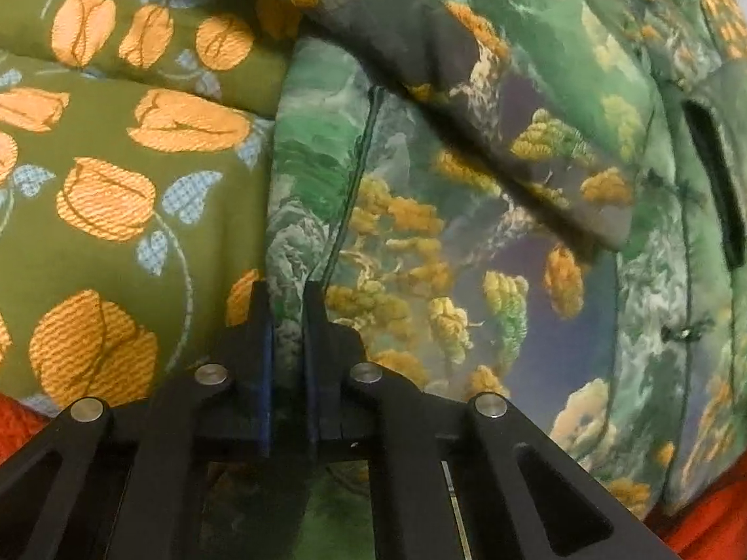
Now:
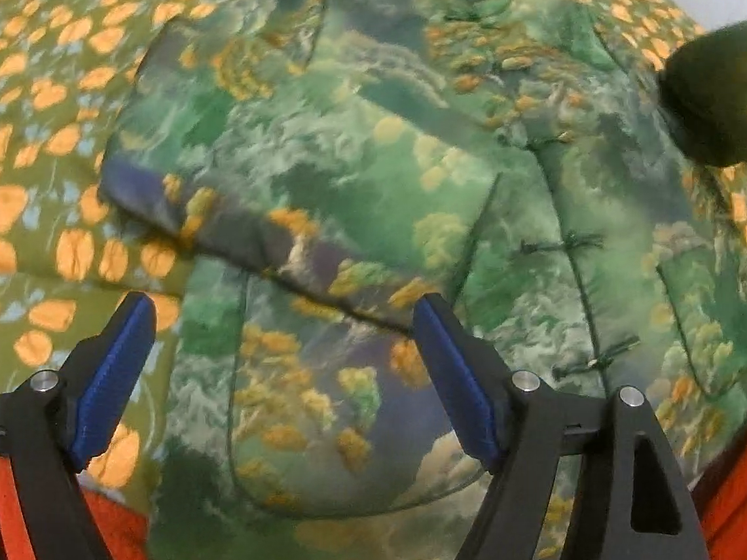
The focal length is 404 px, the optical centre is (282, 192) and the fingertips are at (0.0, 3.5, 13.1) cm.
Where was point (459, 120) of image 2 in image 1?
[601, 14]
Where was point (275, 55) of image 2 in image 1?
out of view
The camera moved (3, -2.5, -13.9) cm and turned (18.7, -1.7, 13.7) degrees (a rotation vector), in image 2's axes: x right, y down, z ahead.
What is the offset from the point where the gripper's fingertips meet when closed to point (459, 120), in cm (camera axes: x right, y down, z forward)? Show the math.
Match in image 1: (601, 14)
Lens distortion: too large to triangulate
Estimated depth ≈ 31.0 cm
Right of the camera ≈ 14.7 cm
Down from the camera ≈ -6.1 cm
Offset = (right, down, depth) − fingertips = (14.7, -6.1, 31.0) − (0.0, 3.5, 13.1) = (14.7, -9.6, 17.9) cm
Between the fingers? no
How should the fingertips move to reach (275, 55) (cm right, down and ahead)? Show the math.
Match in image 1: out of view, so can't triangulate
Estimated depth ≈ 32.0 cm
Right of the camera ≈ -0.5 cm
Down from the camera ≈ -11.4 cm
Offset = (right, down, depth) − fingertips = (-0.5, -11.4, 32.0) − (0.0, 3.5, 13.1) = (-0.5, -14.9, 18.9) cm
Between the fingers? no
